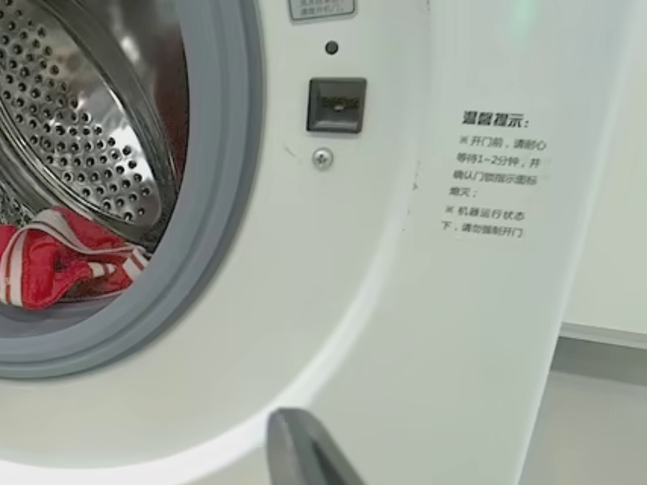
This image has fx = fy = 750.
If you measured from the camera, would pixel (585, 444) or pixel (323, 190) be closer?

Going with pixel (323, 190).

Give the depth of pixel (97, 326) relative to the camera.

Around 37.5 cm.

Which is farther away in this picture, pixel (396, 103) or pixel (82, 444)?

It would be pixel (82, 444).

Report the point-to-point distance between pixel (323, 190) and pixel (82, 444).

Close to 20.4 cm.

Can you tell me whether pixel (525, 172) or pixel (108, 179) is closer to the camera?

Going with pixel (525, 172).

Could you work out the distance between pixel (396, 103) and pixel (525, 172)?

~5.2 cm

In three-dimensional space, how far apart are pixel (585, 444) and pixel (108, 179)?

The distance is about 59.7 cm.

